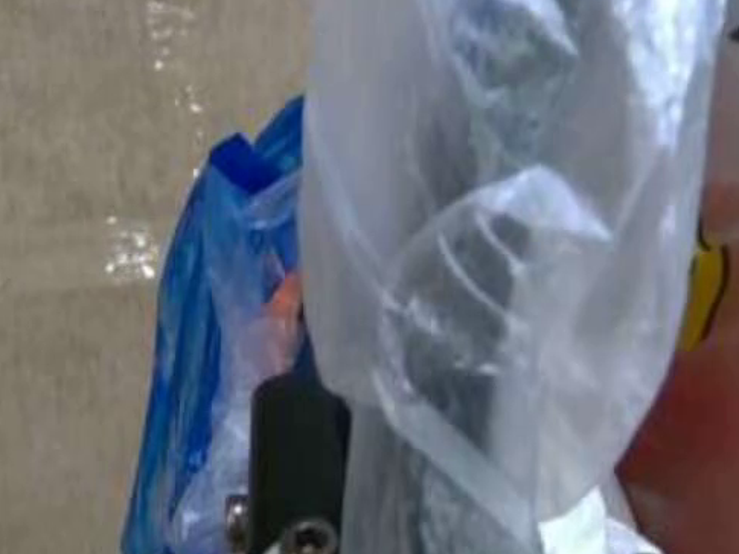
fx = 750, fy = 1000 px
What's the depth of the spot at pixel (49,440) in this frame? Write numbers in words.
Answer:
Four hundred fifty-two millimetres.
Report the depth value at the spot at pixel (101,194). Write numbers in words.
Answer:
Five hundred forty millimetres.
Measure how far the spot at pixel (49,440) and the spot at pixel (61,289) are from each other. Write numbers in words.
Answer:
Eighty-five millimetres.
